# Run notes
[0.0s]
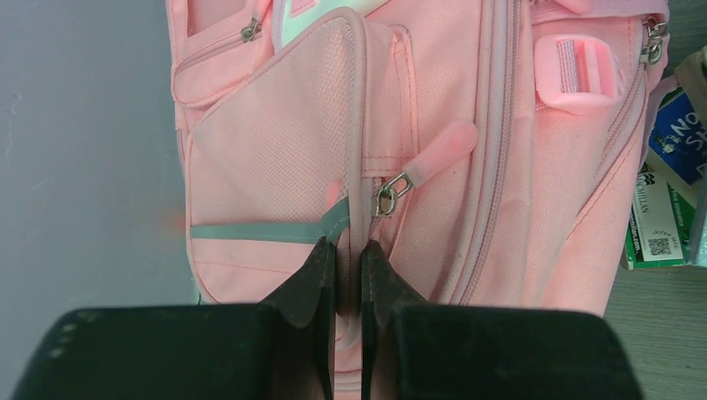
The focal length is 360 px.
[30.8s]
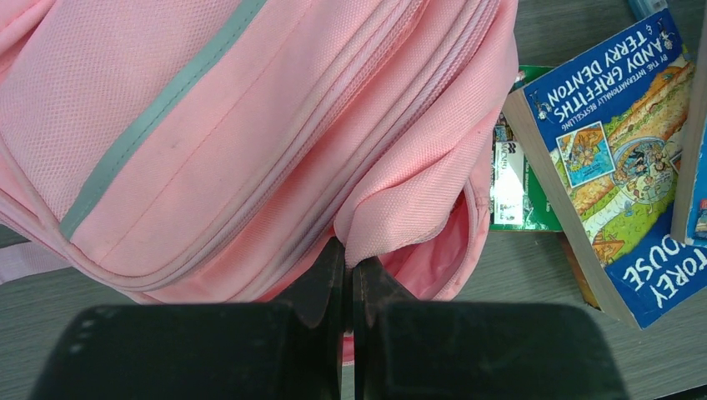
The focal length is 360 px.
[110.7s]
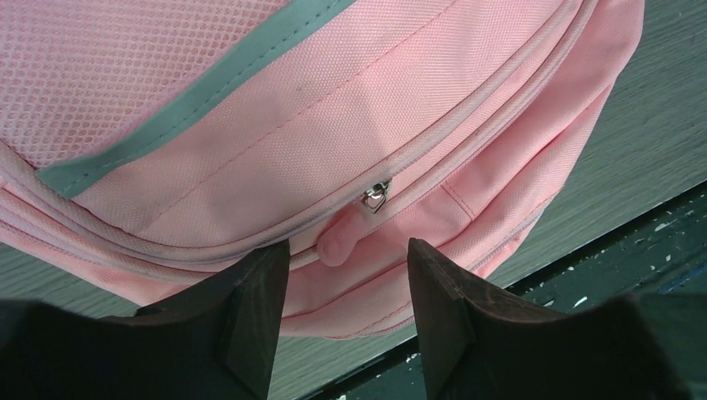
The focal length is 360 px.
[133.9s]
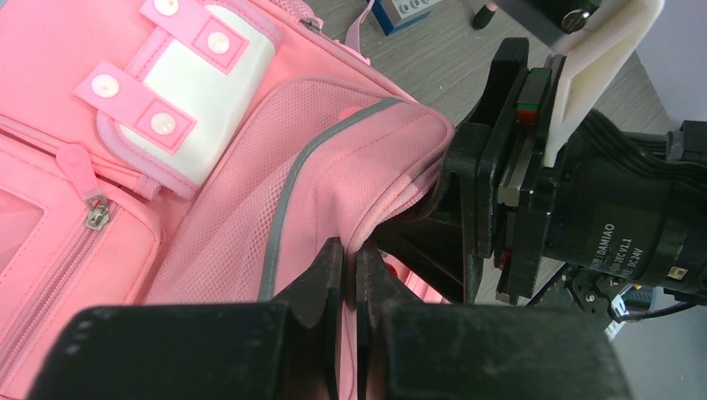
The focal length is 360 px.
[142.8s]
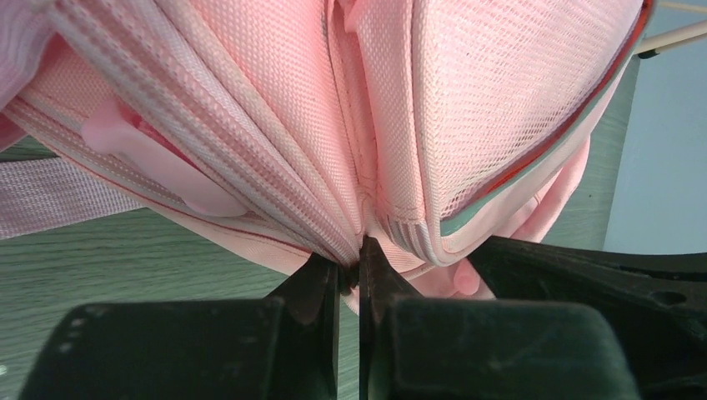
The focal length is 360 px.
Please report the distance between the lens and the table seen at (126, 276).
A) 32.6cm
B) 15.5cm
B

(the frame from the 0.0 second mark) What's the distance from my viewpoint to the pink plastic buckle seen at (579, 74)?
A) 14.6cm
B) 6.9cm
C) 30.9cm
A

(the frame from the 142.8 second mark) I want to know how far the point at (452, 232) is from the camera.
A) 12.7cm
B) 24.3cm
A

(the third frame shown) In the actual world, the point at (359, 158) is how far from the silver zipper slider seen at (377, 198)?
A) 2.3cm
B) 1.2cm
A

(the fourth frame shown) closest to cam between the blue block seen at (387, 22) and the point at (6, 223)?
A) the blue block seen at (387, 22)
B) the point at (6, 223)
B

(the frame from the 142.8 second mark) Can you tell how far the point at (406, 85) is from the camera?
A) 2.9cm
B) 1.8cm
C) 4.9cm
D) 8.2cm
D

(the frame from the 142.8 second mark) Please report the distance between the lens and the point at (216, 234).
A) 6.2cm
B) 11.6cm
B

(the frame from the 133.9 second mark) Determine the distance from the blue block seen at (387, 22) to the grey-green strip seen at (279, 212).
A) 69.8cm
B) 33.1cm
B

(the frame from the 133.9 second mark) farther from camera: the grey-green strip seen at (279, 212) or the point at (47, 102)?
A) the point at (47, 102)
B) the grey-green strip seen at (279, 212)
A

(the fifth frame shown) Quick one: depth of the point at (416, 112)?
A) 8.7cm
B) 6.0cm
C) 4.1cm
A

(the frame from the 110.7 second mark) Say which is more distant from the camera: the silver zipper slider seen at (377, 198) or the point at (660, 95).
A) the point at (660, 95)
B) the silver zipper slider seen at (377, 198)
A

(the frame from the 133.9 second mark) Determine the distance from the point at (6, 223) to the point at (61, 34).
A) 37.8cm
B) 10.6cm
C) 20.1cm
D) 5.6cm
B

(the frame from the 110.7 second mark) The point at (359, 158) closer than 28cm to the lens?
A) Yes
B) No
A

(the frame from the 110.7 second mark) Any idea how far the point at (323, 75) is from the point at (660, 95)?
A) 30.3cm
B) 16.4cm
A

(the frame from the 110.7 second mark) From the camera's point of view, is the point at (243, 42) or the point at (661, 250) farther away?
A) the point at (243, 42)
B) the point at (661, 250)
B

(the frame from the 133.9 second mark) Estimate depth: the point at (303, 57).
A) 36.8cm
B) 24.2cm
B

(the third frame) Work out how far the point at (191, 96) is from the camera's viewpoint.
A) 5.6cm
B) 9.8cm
B

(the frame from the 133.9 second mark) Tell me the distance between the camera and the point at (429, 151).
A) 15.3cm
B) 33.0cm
A

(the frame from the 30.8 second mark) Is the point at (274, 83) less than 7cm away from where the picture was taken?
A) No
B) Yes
A

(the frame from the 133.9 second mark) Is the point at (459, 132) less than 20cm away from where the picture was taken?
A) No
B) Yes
B

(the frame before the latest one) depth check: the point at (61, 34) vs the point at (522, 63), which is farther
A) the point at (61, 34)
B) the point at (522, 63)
A

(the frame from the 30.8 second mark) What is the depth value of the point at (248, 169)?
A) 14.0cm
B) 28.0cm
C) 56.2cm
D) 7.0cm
A

